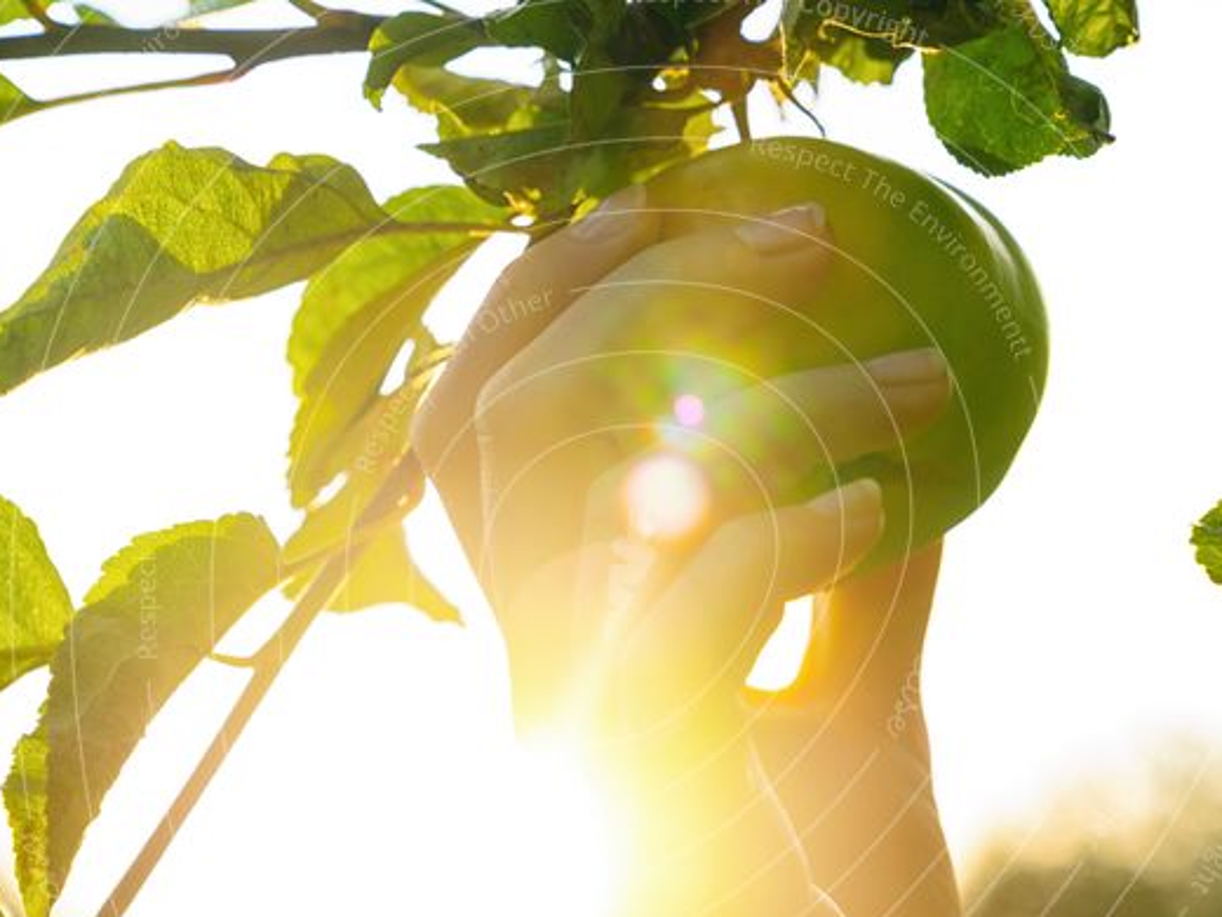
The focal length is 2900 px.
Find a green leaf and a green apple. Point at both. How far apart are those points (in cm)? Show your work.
Green leaf: pixel (172, 252), depth ≈ 49.6 cm
Green apple: pixel (889, 309), depth ≈ 50.0 cm
Difference across the image ≈ 12.4 cm
Depth difference = 50.0 - 49.6 = 0.4 cm
Straight-line distance = √(difference across the image² + depth difference²) = √(12.4² + 0.4²) = 12.4 cm
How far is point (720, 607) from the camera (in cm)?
46.6
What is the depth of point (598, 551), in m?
0.474
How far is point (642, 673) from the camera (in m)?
0.467
